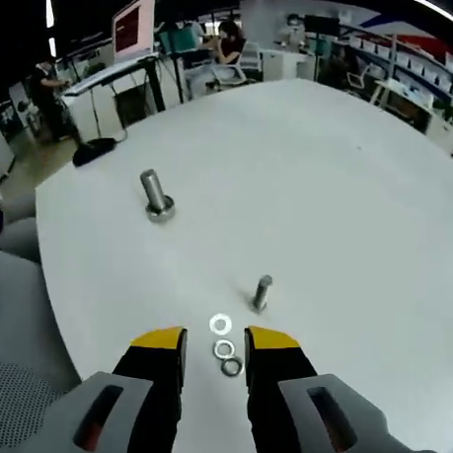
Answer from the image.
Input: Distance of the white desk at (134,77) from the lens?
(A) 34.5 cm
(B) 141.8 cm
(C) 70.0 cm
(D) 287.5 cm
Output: (B) 141.8 cm
